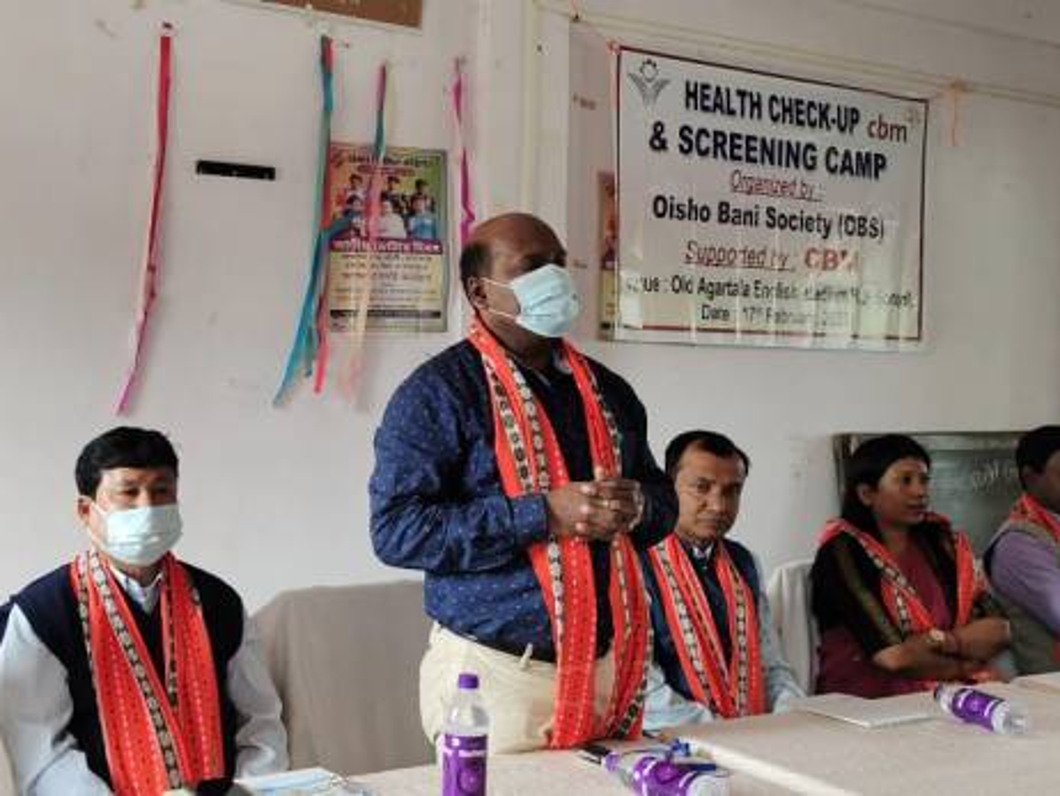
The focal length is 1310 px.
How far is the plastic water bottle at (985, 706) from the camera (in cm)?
212.1
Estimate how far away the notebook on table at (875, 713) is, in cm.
222.5
